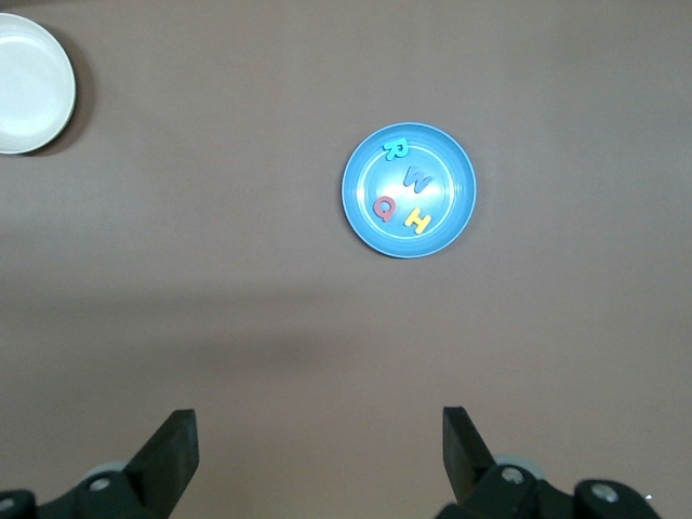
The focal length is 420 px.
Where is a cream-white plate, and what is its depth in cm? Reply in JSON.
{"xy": [37, 75], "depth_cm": 62.3}
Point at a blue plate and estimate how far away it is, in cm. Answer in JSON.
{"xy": [409, 181], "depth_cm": 63.1}
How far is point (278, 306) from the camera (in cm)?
65.3
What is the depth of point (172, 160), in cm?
63.7
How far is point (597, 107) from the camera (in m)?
0.625
